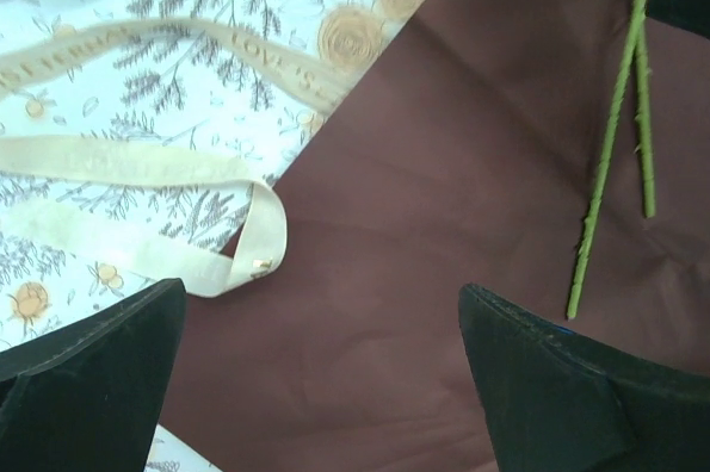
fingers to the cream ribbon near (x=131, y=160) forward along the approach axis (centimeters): 11.6
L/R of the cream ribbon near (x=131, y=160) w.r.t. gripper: left
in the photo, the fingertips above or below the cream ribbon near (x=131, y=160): below
